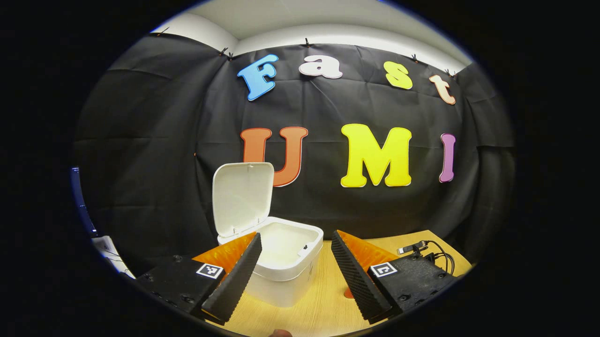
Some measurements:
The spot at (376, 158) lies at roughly 58.1 cm from the camera.
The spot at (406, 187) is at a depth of 56.4 cm.
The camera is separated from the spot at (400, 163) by 56.3 cm.
